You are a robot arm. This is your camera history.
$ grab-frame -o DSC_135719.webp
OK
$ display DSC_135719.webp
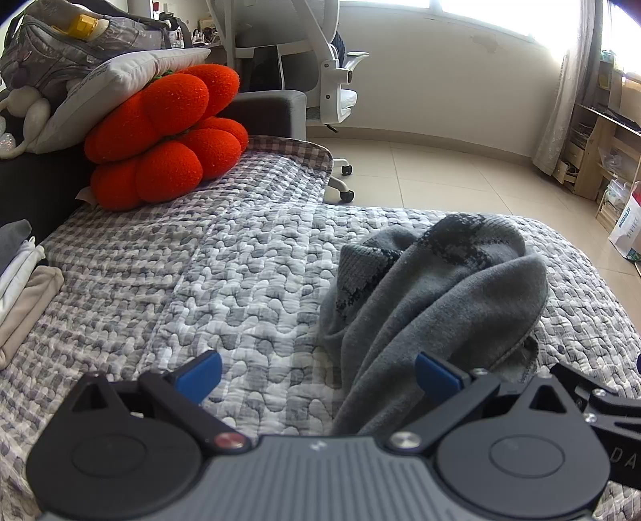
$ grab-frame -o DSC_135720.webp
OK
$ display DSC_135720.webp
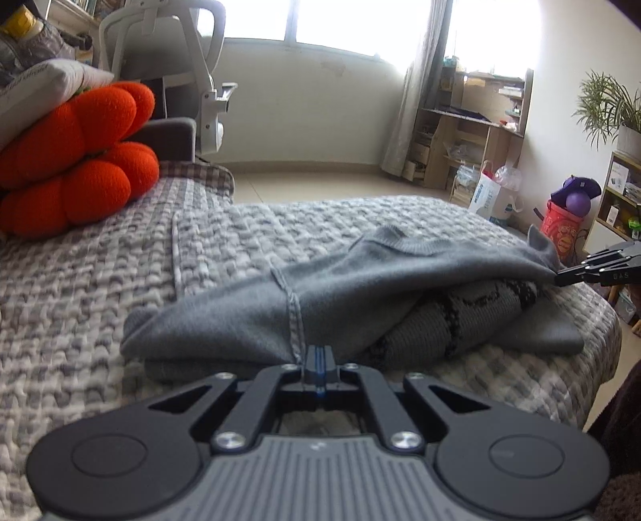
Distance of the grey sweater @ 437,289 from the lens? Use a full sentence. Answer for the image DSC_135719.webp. Along the camera's viewing axis, the grey sweater @ 437,289 is 19.0 centimeters out.
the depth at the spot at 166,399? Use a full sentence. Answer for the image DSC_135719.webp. The z-distance from the camera to the spot at 166,399 is 7.0 centimeters.
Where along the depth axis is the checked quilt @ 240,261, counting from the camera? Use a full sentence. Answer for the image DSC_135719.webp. The camera is separated from the checked quilt @ 240,261 by 32.4 centimeters.
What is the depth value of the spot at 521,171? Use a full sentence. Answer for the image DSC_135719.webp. The camera is separated from the spot at 521,171 by 169.8 centimeters.
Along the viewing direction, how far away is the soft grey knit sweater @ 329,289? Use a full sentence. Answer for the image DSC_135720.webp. Seen from the camera, the soft grey knit sweater @ 329,289 lies at a depth of 19.4 centimeters.
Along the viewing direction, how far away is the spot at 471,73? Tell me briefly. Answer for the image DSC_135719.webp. The spot at 471,73 sits 150.1 centimeters from the camera.
